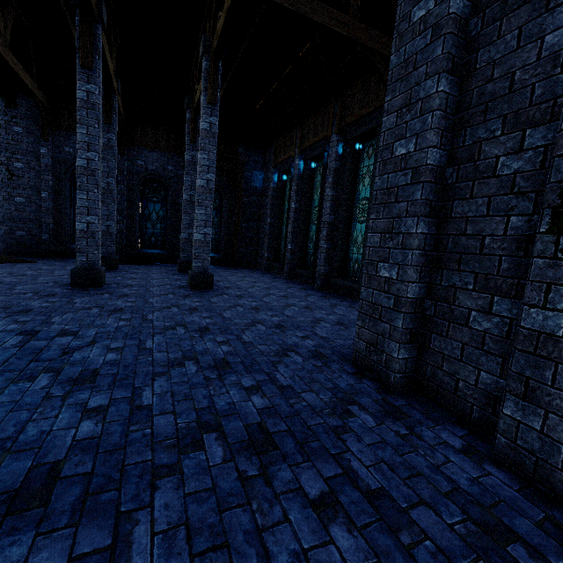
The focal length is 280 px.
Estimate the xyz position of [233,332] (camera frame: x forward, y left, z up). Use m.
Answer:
(5.09, 0.87, -0.91)

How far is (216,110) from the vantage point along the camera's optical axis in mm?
8398

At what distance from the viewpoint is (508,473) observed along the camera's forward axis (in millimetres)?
2246

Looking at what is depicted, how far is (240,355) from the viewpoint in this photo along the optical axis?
4.07m

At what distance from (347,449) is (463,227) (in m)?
2.49

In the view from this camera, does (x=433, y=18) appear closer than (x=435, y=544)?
No

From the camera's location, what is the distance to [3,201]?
12.5 m

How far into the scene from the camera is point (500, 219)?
2662 millimetres

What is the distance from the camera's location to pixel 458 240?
9.92 ft

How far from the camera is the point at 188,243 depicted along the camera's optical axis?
12414 mm

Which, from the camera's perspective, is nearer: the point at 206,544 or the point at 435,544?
the point at 206,544

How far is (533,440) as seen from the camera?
2.16 metres

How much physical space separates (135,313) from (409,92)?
580cm

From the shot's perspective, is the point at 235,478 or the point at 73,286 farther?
the point at 73,286

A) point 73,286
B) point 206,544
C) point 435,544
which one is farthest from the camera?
point 73,286

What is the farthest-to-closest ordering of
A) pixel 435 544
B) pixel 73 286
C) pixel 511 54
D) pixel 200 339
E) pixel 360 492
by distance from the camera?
pixel 73 286
pixel 200 339
pixel 511 54
pixel 360 492
pixel 435 544

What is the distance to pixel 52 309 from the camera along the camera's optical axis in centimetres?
547

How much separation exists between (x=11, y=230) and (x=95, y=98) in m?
9.63

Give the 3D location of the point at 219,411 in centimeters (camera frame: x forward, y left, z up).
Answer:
(272, 60, -125)

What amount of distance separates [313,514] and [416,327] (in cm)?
235

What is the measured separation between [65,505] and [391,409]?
2.80 meters

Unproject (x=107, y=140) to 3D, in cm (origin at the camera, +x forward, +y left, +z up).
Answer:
(1067, 659, 535)

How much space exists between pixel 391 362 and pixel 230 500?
7.82 feet
